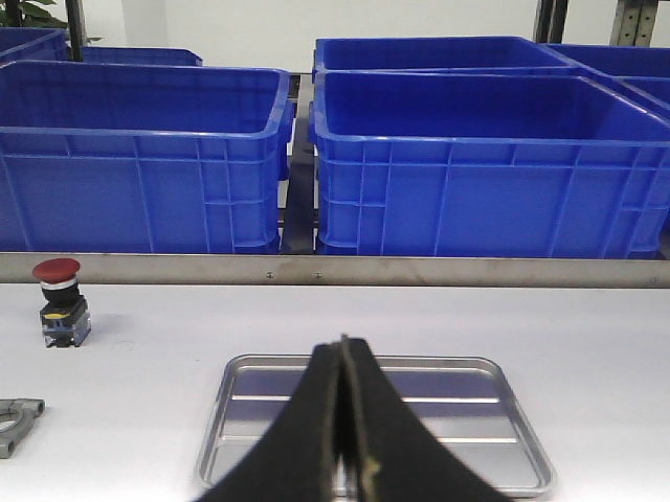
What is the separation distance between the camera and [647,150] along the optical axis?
546 millimetres

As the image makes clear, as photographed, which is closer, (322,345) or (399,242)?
(322,345)

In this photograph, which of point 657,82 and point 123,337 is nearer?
point 123,337

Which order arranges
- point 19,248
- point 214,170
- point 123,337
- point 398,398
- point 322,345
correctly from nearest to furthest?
point 398,398 → point 322,345 → point 123,337 → point 214,170 → point 19,248

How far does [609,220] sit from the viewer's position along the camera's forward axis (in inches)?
23.21

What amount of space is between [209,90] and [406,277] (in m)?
0.443

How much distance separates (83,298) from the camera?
0.490m

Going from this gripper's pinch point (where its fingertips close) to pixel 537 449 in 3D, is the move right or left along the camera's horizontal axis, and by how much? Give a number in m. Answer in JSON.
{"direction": "right", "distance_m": 0.140}

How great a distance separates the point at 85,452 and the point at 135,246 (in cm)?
28.3

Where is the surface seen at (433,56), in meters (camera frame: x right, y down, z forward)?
(0.219, -0.390, 1.110)

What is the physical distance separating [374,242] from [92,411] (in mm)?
338

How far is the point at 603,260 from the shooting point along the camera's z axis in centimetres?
60.6

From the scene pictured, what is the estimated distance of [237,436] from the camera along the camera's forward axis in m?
0.377

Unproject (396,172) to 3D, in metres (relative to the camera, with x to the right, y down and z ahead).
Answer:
(0.070, -0.073, 0.561)

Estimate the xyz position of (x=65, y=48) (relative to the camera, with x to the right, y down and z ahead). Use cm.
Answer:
(-54.3, -38.9, 106.1)

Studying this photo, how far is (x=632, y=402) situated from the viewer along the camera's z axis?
42.7cm

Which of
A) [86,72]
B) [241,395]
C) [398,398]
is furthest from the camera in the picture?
[86,72]

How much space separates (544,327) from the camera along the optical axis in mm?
533

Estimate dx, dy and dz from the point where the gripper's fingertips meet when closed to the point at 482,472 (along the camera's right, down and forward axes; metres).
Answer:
(0.099, 0.126, 0.236)

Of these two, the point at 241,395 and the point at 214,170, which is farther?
the point at 214,170

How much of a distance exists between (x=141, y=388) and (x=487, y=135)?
0.653 m

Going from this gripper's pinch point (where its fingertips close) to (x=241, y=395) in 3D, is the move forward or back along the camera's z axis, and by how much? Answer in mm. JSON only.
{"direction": "forward", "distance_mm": 303}

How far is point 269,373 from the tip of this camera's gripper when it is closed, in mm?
346

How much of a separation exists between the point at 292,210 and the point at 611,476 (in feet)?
1.562

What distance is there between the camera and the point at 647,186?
0.568 metres

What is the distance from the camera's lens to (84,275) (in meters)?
0.607

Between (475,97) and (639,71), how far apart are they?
0.475m
